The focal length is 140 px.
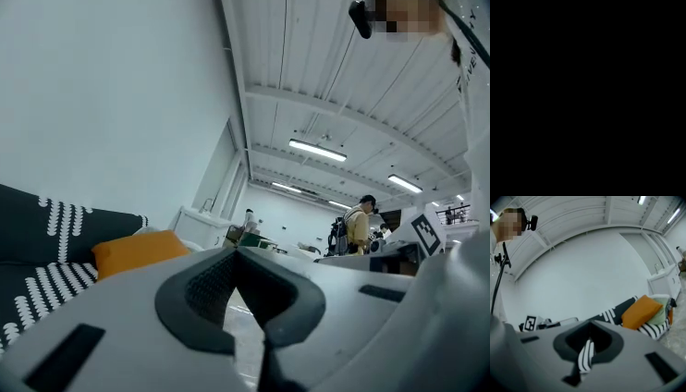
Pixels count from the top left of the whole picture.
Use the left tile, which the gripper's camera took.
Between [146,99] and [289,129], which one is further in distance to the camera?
[289,129]

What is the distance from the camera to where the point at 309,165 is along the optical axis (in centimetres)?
343.0

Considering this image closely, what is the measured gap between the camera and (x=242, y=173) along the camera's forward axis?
4389 millimetres

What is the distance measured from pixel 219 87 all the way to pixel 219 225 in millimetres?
1686

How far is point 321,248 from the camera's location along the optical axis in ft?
16.185

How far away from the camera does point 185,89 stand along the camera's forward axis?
3.031 ft

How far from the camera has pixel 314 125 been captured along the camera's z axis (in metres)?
2.205

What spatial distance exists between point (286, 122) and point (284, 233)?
3840mm

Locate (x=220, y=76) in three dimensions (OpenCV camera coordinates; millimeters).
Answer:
(-281, -1467, 1326)

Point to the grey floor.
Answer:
(240, 321)

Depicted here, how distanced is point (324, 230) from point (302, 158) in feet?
10.218

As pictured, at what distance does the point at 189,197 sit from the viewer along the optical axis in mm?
1653

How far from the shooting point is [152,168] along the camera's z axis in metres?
0.928

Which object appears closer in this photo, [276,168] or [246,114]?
[246,114]

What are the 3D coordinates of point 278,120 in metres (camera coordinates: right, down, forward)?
(0.670, -1.433, 2.411)

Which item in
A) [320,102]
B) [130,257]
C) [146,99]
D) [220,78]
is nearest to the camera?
[130,257]

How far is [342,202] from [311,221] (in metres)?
1.345

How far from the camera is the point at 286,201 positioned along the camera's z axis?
509.8 cm
